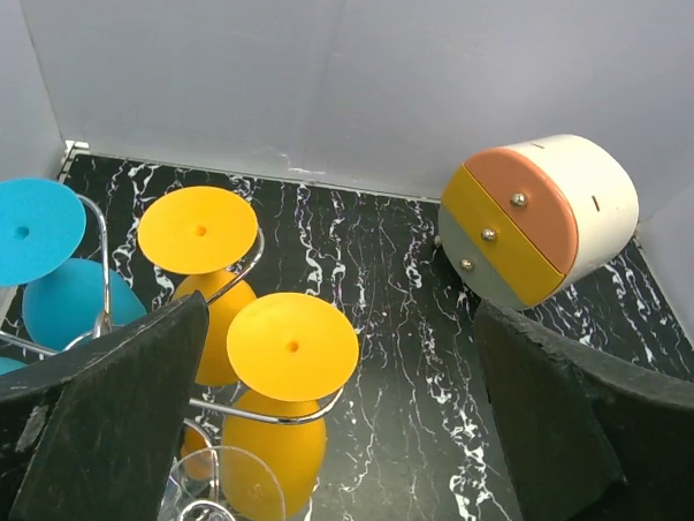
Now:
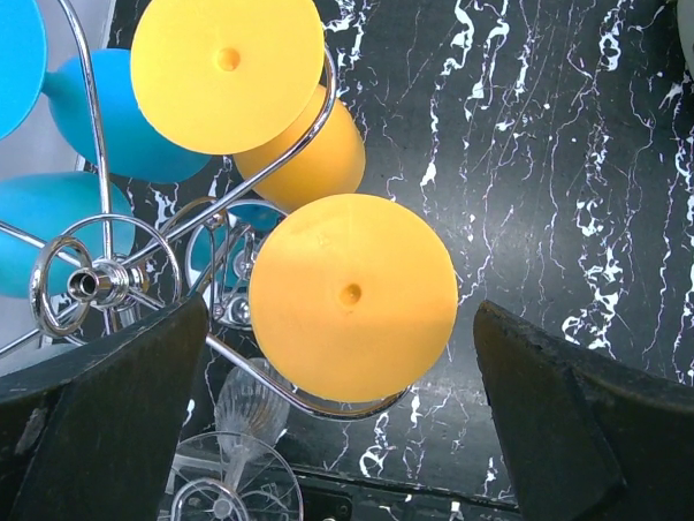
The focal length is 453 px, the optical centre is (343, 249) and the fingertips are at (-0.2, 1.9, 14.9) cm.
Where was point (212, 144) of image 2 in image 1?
[185, 267]
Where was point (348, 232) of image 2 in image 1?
[285, 313]
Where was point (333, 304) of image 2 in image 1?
[281, 353]
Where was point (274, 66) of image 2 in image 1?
[228, 233]
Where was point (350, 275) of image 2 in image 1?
[290, 337]
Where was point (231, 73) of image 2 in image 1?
[200, 237]
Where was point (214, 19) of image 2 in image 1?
[192, 213]
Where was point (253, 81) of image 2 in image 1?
[212, 241]
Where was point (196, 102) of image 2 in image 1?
[181, 250]
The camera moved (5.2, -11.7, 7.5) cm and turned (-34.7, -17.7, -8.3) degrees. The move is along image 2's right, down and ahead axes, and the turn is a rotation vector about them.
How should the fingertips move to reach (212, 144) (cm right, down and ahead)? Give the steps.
Same point in image 1: (185, 267)
Lens distortion: small
Corrected for the turn = (185, 267) rotated by (34.7, 17.7, 8.3) degrees = (341, -49)
Shift in y = -49 − 144 = -193 px
Pixels from centre = -49 − 249 = -298 px
Depth = (focal length × move down − pixels from centre × move ahead) ÷ shift = (453 × (-11.7) − (-298) × 7.5) ÷ (-193) = (-5300.1 − (-2235)) ÷ (-193) = -3065.1 ÷ (-193) = 15.9 cm
Right of the camera = (x − centre x) × depth ÷ focal length = (212 − 343) × 15.9 ÷ 453 = -4.6 cm
Down from the camera = (y − centre y) × depth ÷ focal length = (144 − 249) × 15.9 ÷ 453 = -3.7 cm
From the fingertips = (right, down, depth) − fingertips = (-4.6, -3.7, 15.9) − (-0.2, 1.9, 14.9) = (-4.4, -5.6, 1.0) cm
Is that point where the fingertips would close? no
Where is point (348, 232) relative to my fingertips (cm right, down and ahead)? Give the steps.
Same point in image 1: (285, 313)
Lens distortion: small
Corrected for the turn = (285, 313) rotated by (34.7, 17.7, 8.3) degrees = (445, 20)
Shift in y = 20 − 232 = -212 px
Pixels from centre = 20 − 249 = -229 px
Depth = (focal length × move down − pixels from centre × move ahead) ÷ shift = (453 × (-11.7) − (-229) × 7.5) ÷ (-212) = (-5300.1 − (-1717.5)) ÷ (-212) = -3582.6 ÷ (-212) = 16.9 cm
Right of the camera = (x − centre x) × depth ÷ focal length = (348 − 343) × 16.9 ÷ 453 = 0.2 cm
Down from the camera = (y − centre y) × depth ÷ focal length = (232 − 249) × 16.9 ÷ 453 = -0.6 cm
From the fingertips = (right, down, depth) − fingertips = (0.2, -0.6, 16.9) − (-0.2, 1.9, 14.9) = (0.4, -2.5, 2.0) cm
Is that point where the fingertips would close? no
